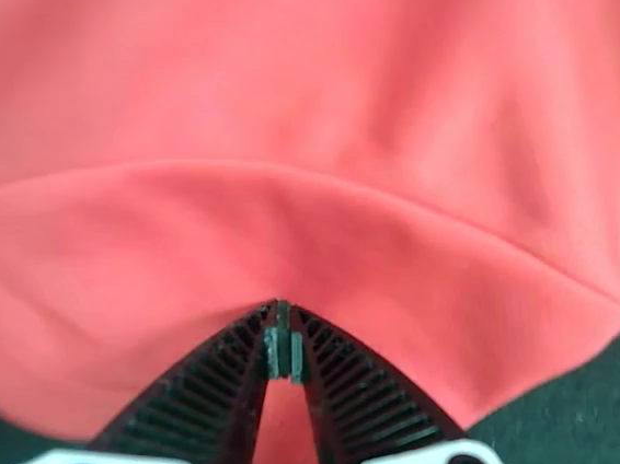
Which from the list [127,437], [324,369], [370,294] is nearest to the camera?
[127,437]

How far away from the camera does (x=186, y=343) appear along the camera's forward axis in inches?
5.11

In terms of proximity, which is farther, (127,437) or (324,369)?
(324,369)

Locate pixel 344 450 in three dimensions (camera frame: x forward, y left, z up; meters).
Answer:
(0.083, -0.006, -0.036)

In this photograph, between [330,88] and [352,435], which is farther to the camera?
[330,88]

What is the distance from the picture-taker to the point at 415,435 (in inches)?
3.37

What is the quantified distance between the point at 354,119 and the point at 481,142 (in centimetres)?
3.4

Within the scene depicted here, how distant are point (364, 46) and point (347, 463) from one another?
9.8 cm

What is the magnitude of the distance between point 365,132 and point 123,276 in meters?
0.072

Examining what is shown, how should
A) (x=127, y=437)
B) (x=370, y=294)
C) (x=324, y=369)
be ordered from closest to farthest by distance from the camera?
1. (x=127, y=437)
2. (x=324, y=369)
3. (x=370, y=294)

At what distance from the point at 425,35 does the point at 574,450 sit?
13.0 centimetres

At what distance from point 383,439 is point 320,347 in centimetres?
3.1

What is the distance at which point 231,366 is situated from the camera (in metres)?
0.105

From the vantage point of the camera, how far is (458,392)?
13.2 cm

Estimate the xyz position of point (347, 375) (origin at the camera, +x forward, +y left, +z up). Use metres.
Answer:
(0.102, -0.008, -0.030)

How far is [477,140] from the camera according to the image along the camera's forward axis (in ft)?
0.427

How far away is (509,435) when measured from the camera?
0.149 m

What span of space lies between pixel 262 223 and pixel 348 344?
38mm

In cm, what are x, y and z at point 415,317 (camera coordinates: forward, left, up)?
(13.1, -2.8, -2.3)

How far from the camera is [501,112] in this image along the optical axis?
0.425ft

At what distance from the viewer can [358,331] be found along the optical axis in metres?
0.131

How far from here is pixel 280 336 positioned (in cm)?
12.0

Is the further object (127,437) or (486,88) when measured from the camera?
(486,88)
